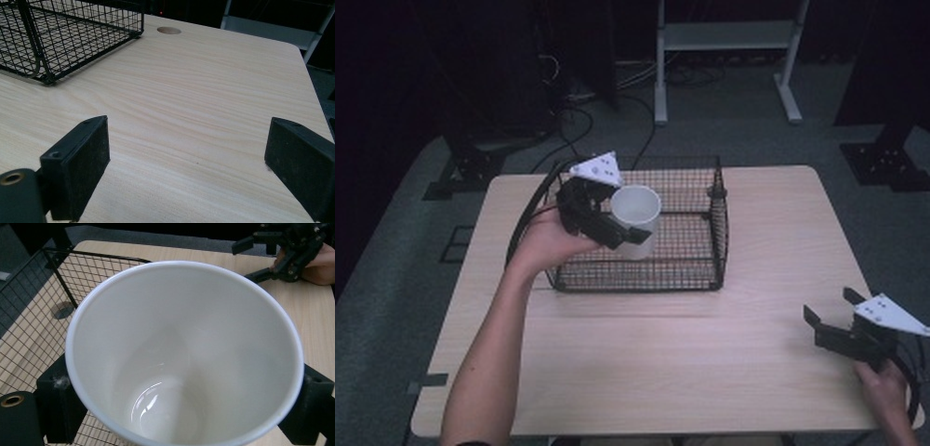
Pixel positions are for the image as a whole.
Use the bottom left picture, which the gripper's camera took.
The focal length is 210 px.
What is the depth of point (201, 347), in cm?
9.7
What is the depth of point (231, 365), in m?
0.086
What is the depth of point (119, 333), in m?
0.084
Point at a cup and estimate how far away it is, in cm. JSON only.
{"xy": [181, 362], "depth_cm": 11.1}
